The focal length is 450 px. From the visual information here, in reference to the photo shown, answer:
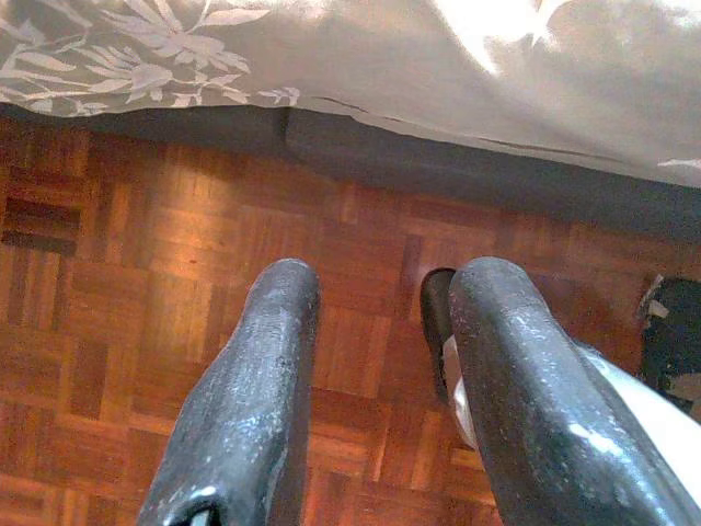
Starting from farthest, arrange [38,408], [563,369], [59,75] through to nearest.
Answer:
[38,408] > [59,75] > [563,369]

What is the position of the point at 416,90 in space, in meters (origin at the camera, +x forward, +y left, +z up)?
(0.275, -0.038, 0.108)

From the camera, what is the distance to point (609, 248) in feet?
2.174

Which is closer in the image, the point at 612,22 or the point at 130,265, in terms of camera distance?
the point at 612,22

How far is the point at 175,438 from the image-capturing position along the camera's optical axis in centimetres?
5.7

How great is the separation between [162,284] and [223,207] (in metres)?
0.169

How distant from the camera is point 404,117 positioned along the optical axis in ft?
1.071

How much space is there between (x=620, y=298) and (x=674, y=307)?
7.2 centimetres

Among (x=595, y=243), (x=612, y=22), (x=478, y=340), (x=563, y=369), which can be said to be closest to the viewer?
(x=563, y=369)

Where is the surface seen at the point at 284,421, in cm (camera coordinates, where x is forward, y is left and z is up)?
(5.7, 0.9, -2.0)

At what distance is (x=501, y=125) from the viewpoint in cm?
29.3

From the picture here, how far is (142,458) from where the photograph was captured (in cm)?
78.7

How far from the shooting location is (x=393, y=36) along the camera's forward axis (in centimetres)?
23.3

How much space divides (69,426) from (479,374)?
3.100 ft

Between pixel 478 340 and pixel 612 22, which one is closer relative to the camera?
pixel 478 340

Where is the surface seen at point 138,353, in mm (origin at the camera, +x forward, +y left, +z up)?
(761, 373, -154)

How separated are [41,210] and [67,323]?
0.201 m

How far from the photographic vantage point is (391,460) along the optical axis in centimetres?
73.0

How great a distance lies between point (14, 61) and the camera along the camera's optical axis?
30.6 cm

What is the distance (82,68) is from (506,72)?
285 mm

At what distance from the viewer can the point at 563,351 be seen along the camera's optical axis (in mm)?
64

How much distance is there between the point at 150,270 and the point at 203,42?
21.80 inches

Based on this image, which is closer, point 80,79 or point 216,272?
point 80,79
